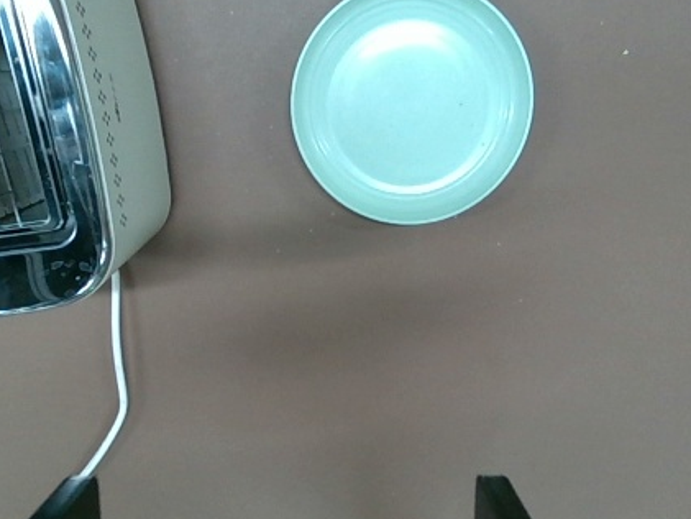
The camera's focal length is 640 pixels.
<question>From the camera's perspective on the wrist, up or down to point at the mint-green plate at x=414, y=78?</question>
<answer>Up.</answer>
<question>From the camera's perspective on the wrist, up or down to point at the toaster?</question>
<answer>Up.</answer>
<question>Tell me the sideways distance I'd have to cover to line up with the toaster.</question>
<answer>164mm left.</answer>
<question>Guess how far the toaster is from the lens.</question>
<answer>352mm.</answer>
